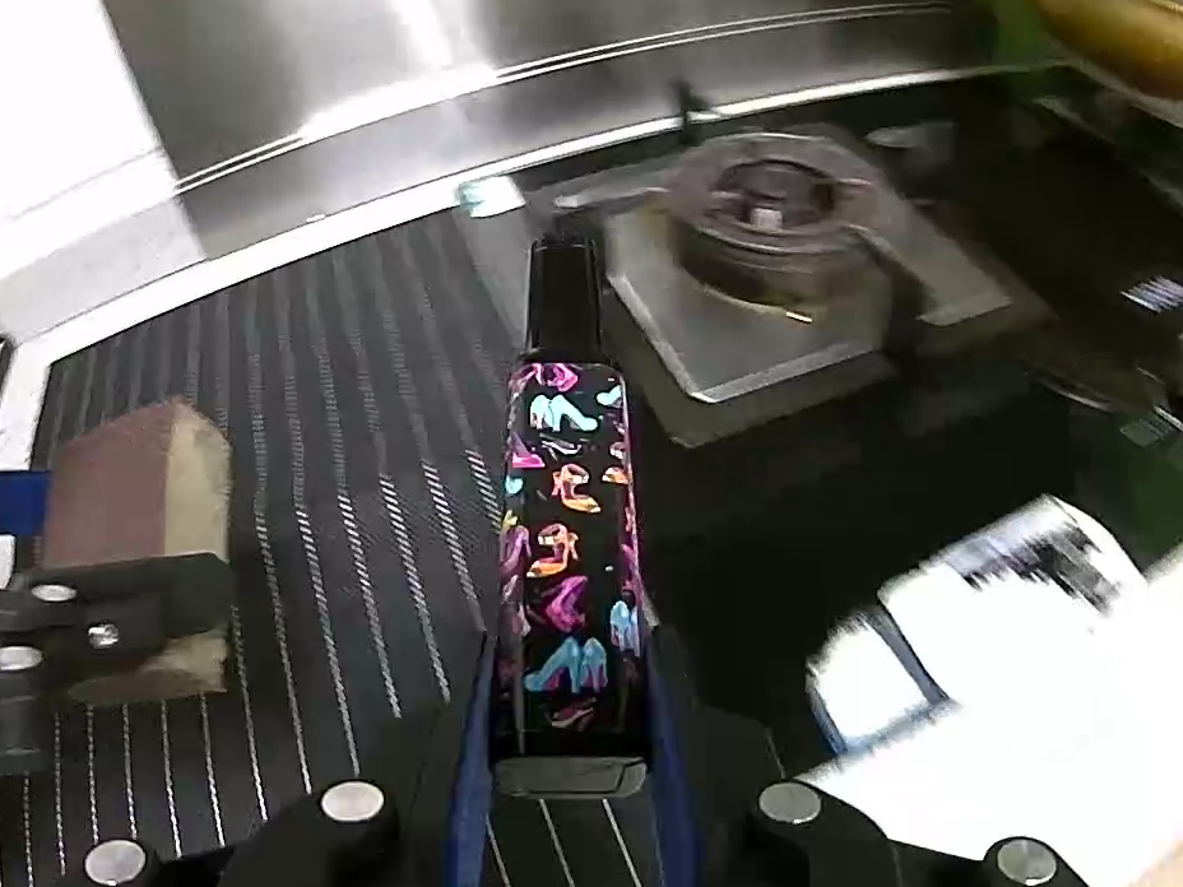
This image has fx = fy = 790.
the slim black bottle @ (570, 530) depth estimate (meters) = 0.12
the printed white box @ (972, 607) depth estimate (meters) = 0.26
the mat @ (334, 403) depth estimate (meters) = 0.39
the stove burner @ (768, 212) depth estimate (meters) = 0.37
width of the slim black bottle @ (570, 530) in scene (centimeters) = 2
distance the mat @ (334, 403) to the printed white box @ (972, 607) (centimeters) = 31
